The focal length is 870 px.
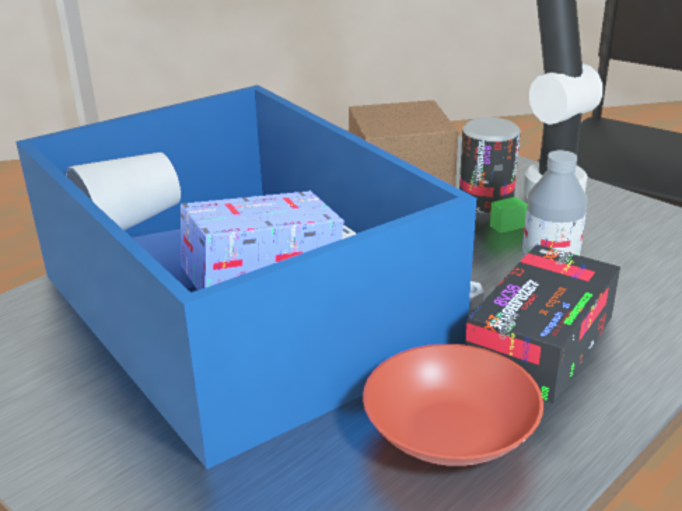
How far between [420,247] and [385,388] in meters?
0.135

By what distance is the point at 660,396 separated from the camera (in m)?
0.818

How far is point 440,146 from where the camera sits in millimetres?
1148

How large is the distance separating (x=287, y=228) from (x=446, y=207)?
0.481 feet

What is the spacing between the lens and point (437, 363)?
0.829m

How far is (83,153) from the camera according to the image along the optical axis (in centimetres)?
98.7

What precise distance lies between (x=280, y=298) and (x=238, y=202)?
12.9 cm

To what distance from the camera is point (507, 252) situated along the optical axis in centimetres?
106.1

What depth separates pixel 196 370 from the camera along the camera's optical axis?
697 mm

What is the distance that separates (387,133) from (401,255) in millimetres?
389

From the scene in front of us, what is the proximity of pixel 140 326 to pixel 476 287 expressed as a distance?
0.377 m

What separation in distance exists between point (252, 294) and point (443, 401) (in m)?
0.228

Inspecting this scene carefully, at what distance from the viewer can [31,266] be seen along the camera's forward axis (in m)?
2.751

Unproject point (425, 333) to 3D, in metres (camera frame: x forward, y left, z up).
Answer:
(0.848, -0.082, -0.077)

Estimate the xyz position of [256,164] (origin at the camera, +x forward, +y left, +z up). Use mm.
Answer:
(1130, 108, 117)

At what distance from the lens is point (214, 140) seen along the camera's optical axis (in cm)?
108.0

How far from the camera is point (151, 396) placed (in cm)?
82.2

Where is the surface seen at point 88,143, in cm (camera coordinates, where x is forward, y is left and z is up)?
(98.7, 28.1, 12.5)
